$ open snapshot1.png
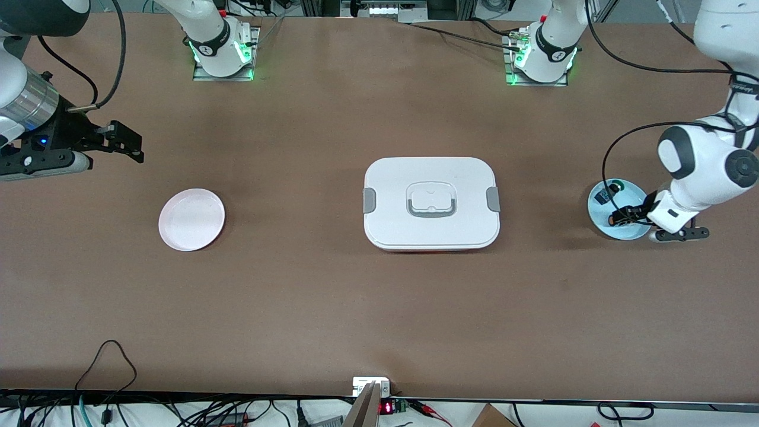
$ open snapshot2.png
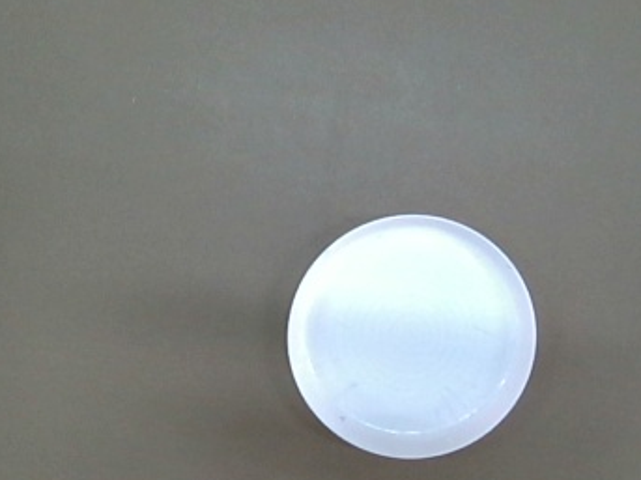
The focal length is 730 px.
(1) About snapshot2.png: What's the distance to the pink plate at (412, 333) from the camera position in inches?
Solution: Its depth is about 21.2 inches.
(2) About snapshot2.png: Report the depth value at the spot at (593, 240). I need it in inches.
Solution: I'd say 21.1 inches.
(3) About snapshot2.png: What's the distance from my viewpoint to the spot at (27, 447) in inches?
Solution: Roughly 22.3 inches from the viewpoint.
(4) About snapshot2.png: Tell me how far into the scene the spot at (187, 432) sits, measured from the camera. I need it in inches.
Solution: It's roughly 22.0 inches from the lens.
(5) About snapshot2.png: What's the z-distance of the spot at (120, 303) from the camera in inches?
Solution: It's about 21.9 inches away.
